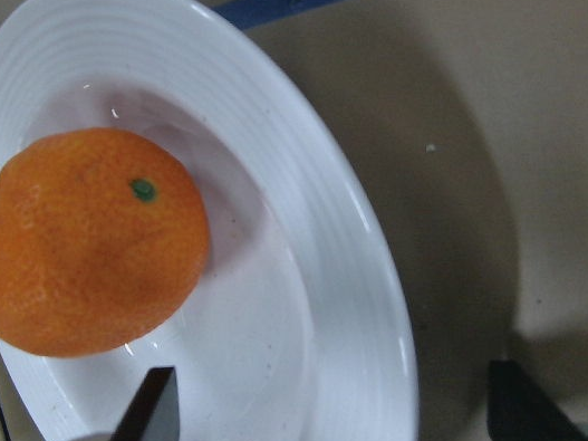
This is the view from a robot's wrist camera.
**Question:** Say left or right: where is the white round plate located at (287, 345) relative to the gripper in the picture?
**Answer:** left

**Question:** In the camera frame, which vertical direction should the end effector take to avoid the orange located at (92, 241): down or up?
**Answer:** down

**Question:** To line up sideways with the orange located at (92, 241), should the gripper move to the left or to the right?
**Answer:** left

